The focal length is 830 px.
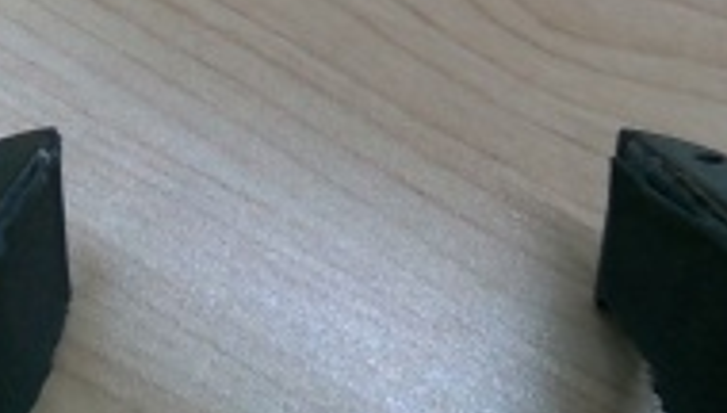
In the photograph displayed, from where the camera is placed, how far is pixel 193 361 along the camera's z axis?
0.10 m

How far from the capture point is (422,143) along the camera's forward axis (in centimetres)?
11.9

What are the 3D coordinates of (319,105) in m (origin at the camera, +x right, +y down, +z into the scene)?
(-0.007, -0.015, 0.120)

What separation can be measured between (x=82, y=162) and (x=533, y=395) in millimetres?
67

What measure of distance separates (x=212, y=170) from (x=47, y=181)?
3.4 centimetres

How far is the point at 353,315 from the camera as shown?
10.8 cm

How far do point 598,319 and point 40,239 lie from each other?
0.07 m

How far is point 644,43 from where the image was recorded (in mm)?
130

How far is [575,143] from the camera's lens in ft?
0.40

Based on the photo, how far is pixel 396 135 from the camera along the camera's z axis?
0.391 feet

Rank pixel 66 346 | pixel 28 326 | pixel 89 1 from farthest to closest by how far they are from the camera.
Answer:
pixel 89 1, pixel 66 346, pixel 28 326

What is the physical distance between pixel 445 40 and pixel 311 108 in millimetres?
24

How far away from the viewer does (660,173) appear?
0.09 m

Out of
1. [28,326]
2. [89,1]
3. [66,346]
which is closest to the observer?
[28,326]

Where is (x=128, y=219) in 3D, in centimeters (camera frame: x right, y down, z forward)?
(-3.2, 0.2, 11.0)

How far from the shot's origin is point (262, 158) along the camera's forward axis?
4.55 inches

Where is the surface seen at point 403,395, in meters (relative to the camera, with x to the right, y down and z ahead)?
(0.004, 0.023, 0.105)

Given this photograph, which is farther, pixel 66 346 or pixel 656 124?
pixel 656 124

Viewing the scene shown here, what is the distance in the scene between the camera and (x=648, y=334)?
0.289 ft

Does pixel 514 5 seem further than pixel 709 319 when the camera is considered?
Yes

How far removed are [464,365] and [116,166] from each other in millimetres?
53

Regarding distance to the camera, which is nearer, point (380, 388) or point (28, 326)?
point (28, 326)
